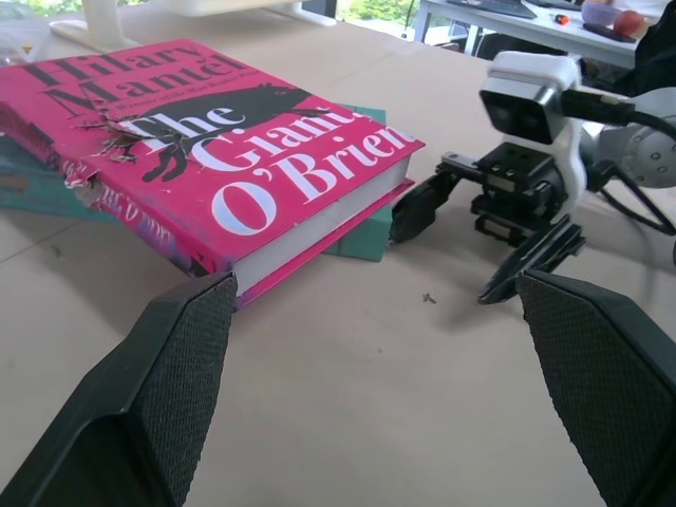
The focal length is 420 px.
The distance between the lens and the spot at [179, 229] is 168 millimetres.
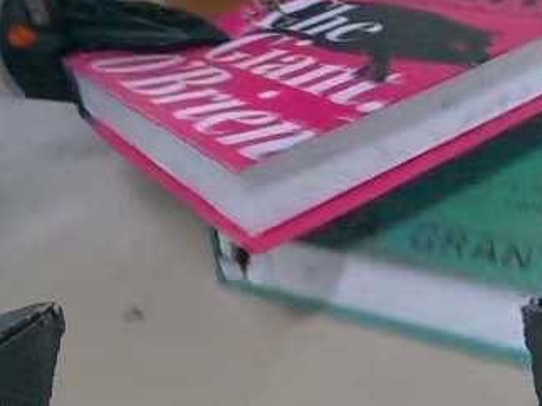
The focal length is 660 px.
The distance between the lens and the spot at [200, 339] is 251 millimetres.
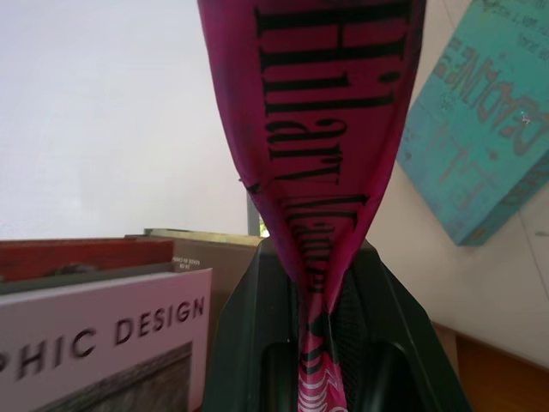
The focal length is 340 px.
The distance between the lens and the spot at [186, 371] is 197 millimetres.
